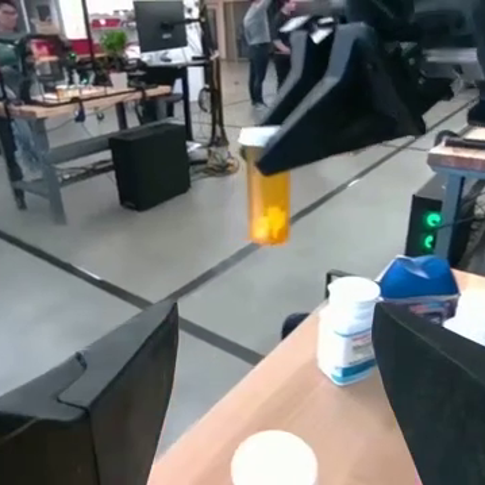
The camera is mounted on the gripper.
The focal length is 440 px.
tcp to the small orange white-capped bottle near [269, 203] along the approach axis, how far Roughly 130 mm ahead of the tips.
